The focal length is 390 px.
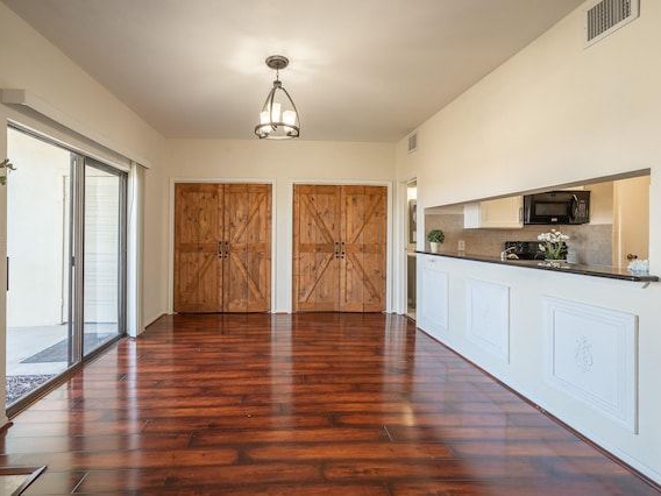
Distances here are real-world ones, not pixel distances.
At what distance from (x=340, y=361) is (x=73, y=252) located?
2.69m

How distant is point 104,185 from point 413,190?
4.69 meters

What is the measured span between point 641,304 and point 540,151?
1293 mm

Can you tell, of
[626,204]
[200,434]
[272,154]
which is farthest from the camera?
[272,154]

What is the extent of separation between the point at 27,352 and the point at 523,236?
5.43 meters

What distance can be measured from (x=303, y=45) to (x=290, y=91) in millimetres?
973

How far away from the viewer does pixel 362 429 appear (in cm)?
246

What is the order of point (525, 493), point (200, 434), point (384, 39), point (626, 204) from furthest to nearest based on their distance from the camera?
point (626, 204) > point (384, 39) > point (200, 434) > point (525, 493)

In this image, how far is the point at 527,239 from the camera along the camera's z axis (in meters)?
5.12

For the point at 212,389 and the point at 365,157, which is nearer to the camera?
the point at 212,389

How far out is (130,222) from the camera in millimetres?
4782

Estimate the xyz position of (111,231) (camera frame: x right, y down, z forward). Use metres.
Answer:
(-2.56, -0.20, 4.52)

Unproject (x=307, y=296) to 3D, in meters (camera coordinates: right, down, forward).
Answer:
(-0.36, 0.78, 6.23)

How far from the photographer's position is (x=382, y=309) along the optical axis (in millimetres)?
6291

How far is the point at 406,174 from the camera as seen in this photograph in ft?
19.0

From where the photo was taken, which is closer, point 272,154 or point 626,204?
point 626,204

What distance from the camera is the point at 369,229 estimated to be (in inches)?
246

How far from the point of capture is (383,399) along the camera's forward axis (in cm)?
290

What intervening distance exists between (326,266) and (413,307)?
171cm

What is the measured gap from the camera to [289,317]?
19.3 feet

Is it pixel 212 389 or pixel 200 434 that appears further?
pixel 212 389

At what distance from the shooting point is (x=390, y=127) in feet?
17.4

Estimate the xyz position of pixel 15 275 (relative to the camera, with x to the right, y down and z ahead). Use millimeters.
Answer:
(-2249, 196, 2775)
